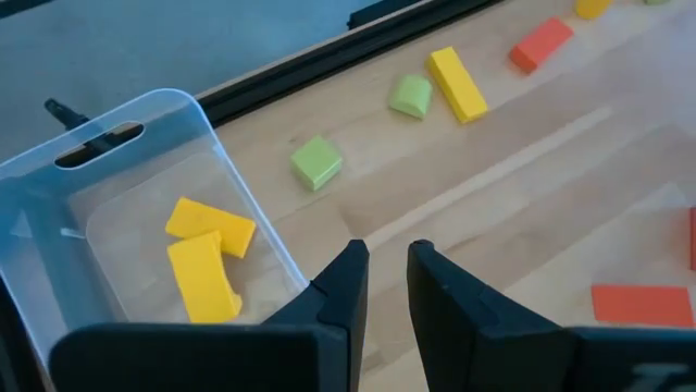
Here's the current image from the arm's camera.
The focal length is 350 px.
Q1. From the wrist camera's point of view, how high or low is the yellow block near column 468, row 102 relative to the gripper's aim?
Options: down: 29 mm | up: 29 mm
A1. up: 29 mm

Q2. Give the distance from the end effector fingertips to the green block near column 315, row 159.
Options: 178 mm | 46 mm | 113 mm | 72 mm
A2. 178 mm

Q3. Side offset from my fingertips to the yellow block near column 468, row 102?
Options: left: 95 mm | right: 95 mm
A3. right: 95 mm

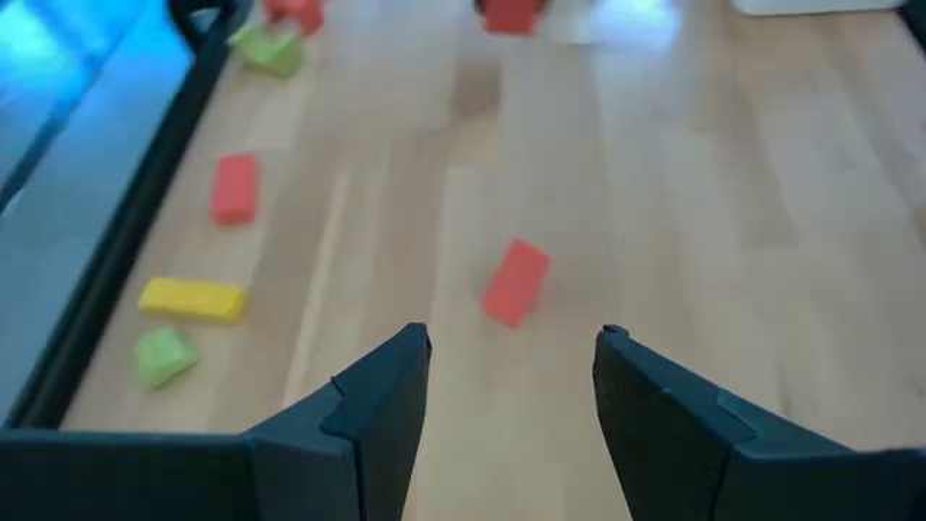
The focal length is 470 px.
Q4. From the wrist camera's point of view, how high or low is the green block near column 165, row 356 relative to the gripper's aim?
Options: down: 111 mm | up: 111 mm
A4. down: 111 mm

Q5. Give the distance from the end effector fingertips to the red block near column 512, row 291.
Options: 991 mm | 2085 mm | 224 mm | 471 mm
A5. 224 mm

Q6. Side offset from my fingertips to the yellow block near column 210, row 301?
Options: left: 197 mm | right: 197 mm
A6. left: 197 mm

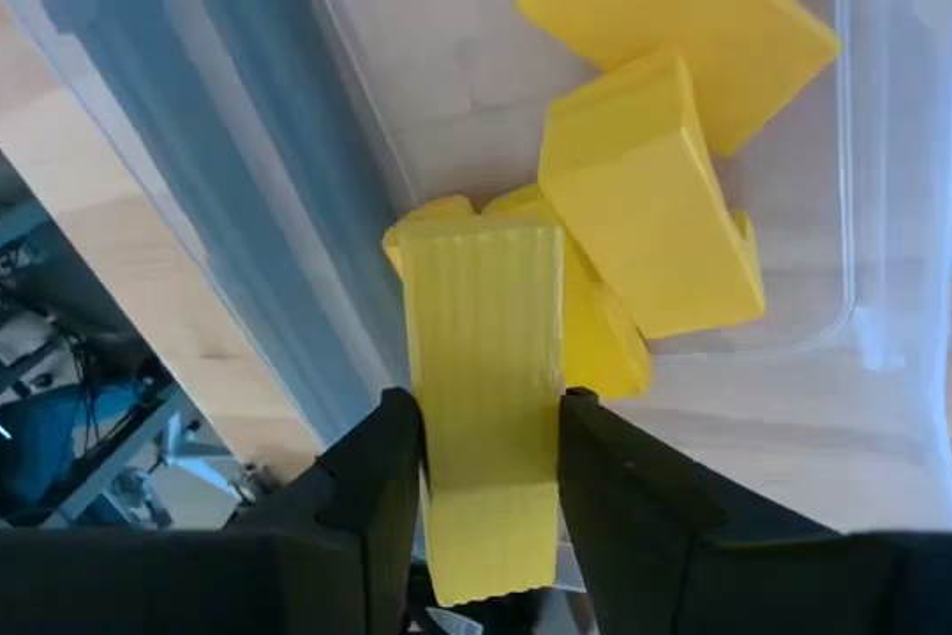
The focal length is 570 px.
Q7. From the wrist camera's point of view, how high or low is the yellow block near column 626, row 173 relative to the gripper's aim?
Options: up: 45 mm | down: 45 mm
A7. up: 45 mm

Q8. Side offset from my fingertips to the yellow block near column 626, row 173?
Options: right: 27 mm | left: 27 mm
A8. right: 27 mm

